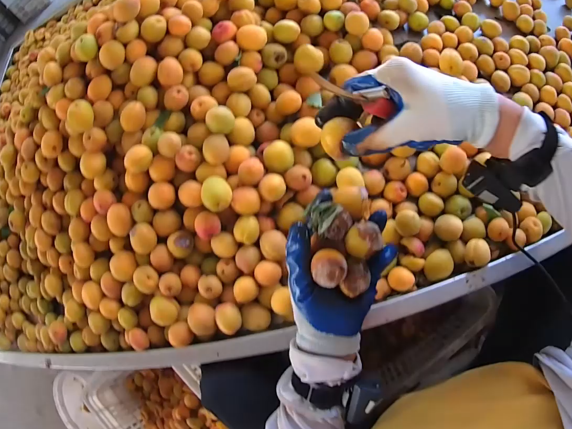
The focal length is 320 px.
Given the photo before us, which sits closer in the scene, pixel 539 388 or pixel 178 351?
pixel 539 388

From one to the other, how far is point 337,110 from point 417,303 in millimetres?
263

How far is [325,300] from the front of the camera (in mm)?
323

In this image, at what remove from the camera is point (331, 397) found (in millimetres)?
319

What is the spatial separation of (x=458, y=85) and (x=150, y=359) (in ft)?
1.732

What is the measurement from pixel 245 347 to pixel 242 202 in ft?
0.645

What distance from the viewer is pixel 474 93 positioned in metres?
0.217

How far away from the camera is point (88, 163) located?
416 millimetres

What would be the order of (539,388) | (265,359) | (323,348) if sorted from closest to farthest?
(539,388) < (323,348) < (265,359)

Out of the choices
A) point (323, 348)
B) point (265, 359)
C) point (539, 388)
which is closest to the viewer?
point (539, 388)

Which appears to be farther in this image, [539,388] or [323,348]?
[323,348]

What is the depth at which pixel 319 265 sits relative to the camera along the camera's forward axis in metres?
0.304

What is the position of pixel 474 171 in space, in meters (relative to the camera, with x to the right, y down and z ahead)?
(0.182, -0.040, 0.272)

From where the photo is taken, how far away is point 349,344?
1.076ft

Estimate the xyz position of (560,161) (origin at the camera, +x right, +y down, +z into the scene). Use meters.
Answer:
(0.244, -0.044, 0.207)

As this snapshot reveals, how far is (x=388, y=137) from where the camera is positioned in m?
0.245

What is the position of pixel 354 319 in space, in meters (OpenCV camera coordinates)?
(0.071, 0.114, 0.327)

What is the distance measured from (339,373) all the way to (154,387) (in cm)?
68.9

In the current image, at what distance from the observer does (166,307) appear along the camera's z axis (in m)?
0.423

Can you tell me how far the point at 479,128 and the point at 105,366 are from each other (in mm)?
616

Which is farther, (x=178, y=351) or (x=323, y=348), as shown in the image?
(x=178, y=351)

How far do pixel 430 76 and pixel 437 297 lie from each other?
27.9 centimetres

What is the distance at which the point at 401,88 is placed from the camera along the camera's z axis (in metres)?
0.234
